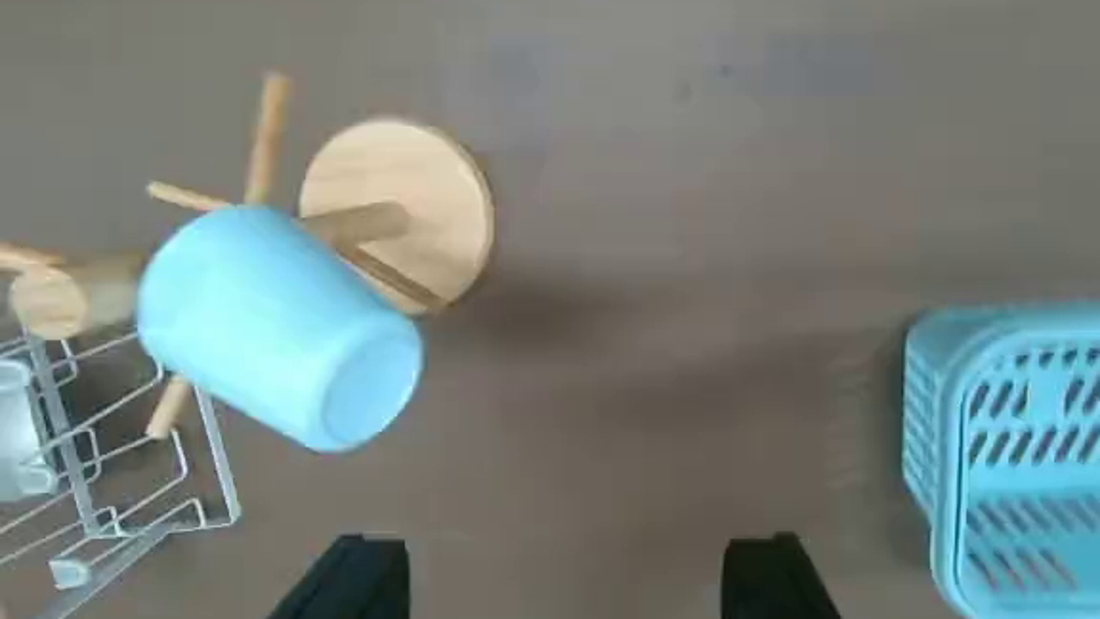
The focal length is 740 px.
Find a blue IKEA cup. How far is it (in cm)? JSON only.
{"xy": [253, 310], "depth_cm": 25.1}
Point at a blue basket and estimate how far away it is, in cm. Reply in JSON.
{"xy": [1062, 442], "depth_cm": 58.9}
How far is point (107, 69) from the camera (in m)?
0.559
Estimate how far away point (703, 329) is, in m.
0.584
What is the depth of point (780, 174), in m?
0.554
